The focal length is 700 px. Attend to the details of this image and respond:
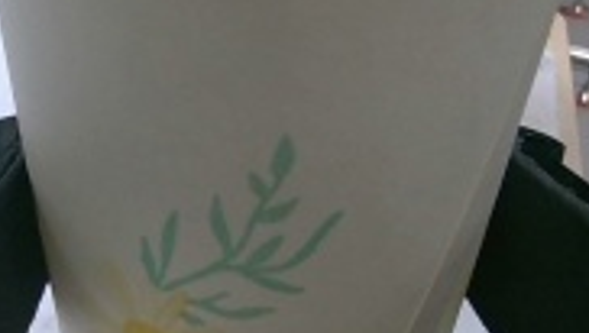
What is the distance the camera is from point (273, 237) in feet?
0.234

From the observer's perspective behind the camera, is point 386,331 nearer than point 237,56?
No

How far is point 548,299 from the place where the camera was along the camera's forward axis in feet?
0.279

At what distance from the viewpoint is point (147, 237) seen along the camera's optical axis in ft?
0.241

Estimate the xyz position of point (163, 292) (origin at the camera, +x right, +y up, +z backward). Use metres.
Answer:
(-0.015, -0.014, -0.076)

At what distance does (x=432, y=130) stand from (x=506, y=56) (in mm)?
10

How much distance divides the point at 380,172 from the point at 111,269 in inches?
1.27

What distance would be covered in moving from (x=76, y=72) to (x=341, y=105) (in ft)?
0.085

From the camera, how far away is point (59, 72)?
0.068 m

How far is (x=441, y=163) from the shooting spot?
0.238ft

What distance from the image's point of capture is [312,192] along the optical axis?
6.9 centimetres

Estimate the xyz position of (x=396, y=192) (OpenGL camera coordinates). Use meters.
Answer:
(0.010, -0.003, -0.072)

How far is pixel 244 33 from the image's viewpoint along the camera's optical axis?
2.34 inches

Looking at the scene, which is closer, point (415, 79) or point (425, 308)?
point (415, 79)

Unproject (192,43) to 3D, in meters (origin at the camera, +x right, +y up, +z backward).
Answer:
(-0.009, 0.011, -0.060)

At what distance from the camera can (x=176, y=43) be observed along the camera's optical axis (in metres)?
0.061

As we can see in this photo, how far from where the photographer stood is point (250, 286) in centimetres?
7.4

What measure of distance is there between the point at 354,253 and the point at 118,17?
34 millimetres
